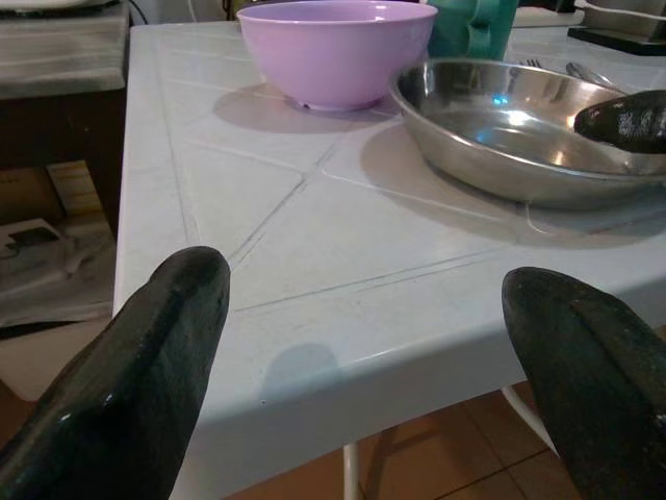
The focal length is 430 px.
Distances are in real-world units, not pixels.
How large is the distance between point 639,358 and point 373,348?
0.251 feet

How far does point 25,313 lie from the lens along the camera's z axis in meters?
0.785

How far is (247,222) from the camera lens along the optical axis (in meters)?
0.189

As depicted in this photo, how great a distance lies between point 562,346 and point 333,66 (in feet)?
0.787

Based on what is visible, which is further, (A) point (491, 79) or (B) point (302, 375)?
(A) point (491, 79)

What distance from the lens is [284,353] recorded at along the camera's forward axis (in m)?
0.127

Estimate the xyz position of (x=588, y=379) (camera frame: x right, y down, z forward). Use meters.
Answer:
(0.041, 0.021, 0.068)

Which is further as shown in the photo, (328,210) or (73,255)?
(73,255)

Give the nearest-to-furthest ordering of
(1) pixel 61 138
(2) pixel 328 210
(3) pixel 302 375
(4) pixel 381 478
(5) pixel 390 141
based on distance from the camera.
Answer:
(3) pixel 302 375
(2) pixel 328 210
(5) pixel 390 141
(1) pixel 61 138
(4) pixel 381 478

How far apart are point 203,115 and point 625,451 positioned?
1.023 ft

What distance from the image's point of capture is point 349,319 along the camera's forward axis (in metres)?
0.139

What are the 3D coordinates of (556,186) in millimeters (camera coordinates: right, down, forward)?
(94, -27, 181)

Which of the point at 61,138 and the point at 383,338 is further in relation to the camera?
the point at 61,138

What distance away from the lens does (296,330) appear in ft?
0.443

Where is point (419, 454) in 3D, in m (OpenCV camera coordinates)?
(0.161, 0.400, 0.819)

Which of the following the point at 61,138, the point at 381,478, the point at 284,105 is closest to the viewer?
the point at 284,105

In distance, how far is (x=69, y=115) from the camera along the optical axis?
0.426m

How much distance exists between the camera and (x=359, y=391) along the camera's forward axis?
130 mm

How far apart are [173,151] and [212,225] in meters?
0.094

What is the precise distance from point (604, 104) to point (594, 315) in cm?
19.5

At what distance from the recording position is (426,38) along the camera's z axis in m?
0.285

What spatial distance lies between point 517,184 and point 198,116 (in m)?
0.229

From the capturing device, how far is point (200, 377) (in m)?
0.083
